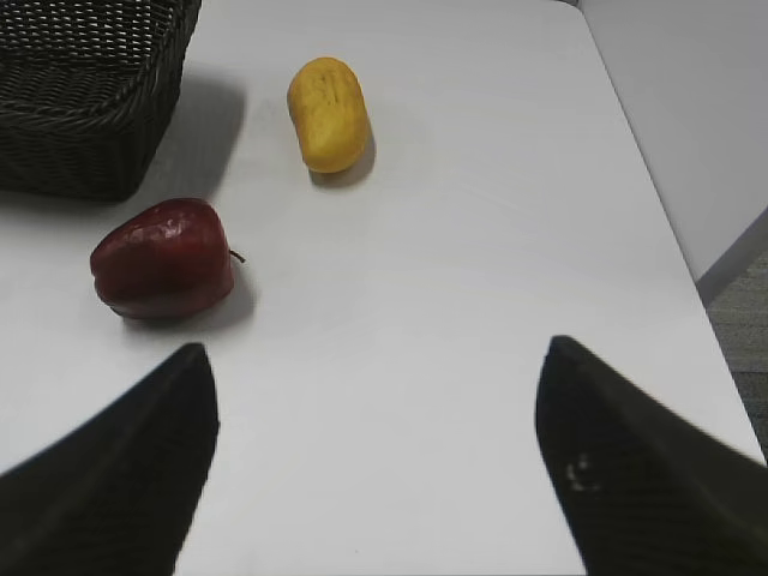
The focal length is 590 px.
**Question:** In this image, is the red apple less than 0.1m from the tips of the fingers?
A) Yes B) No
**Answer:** B

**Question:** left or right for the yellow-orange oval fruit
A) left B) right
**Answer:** A

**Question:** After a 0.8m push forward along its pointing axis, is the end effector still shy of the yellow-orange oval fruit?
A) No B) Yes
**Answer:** A

